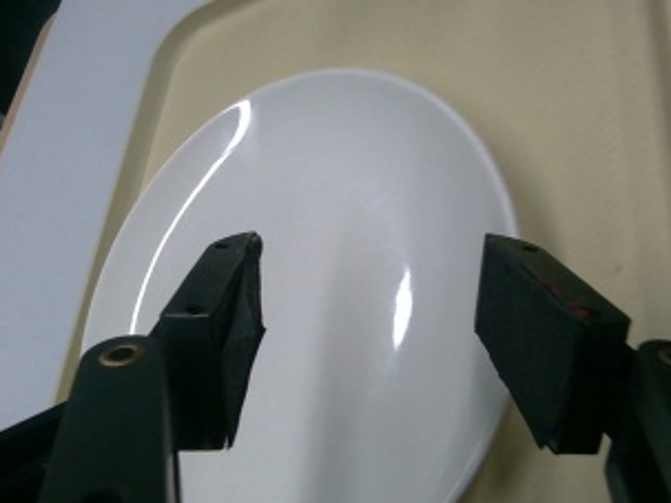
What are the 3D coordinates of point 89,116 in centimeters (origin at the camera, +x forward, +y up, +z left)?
(36.2, 10.4, 18.8)

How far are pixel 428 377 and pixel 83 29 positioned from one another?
45.5 cm

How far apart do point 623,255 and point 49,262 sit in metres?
0.324

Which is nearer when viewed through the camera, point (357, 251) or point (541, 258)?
point (541, 258)

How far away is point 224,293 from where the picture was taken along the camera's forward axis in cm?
7.9

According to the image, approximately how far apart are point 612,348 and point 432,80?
153 millimetres

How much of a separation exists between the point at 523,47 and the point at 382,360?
0.127 m

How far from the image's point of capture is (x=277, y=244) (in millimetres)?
211

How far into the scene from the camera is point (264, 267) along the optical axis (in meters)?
0.210

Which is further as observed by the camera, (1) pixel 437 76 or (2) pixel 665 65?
(1) pixel 437 76

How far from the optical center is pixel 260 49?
0.269 m

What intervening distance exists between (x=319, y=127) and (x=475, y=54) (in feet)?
0.230

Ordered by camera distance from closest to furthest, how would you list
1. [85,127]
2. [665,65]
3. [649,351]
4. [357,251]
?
[649,351], [665,65], [357,251], [85,127]

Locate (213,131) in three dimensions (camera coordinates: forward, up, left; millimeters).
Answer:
(239, 60, 61)

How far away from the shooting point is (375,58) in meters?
0.220

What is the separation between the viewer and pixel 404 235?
0.179 metres

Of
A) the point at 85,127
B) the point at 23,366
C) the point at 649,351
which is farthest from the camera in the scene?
the point at 85,127

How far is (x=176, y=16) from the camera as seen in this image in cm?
34.6

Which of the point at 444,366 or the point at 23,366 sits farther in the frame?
the point at 23,366

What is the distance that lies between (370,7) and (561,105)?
0.115m

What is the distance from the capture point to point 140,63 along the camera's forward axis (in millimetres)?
350

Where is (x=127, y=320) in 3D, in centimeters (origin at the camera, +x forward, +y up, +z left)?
(23.1, -3.3, 10.1)

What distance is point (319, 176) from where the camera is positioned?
0.210 metres
